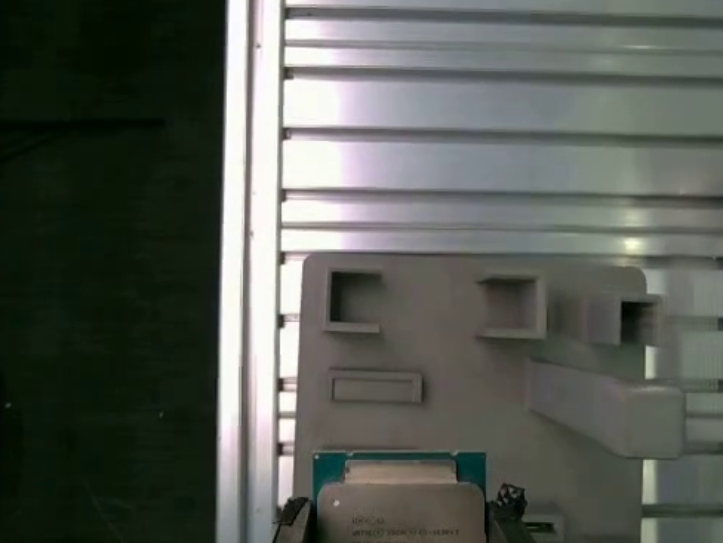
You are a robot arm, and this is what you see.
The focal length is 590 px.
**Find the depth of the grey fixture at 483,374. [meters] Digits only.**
0.362

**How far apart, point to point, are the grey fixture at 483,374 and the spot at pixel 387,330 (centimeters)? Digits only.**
6.6

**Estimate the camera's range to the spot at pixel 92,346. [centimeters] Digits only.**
117.1

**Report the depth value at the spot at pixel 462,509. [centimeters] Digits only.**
14.5

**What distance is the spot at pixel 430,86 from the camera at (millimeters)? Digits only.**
383

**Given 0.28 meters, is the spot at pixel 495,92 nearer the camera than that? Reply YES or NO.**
NO

